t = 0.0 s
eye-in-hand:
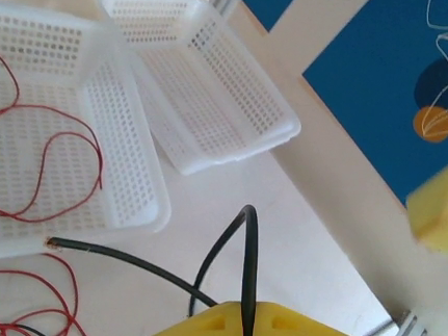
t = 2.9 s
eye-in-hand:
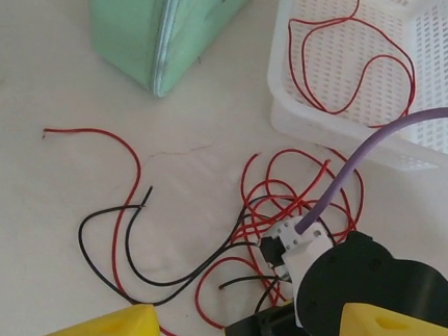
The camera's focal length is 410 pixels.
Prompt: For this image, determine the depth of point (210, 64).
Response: ~501mm

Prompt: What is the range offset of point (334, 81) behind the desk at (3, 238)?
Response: ~158mm

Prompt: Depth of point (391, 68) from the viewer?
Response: ~568mm

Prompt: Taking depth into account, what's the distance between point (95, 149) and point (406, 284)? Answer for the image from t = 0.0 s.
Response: ~614mm

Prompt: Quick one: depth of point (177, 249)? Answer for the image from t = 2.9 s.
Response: ~408mm

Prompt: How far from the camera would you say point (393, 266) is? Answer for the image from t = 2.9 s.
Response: ~188mm

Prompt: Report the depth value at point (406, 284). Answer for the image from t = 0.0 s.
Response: ~762mm

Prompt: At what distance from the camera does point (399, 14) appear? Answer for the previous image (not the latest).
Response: ~646mm

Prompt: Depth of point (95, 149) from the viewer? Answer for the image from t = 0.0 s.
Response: ~610mm

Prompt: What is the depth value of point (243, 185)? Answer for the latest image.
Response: ~449mm

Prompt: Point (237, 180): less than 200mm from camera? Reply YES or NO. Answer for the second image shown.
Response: NO

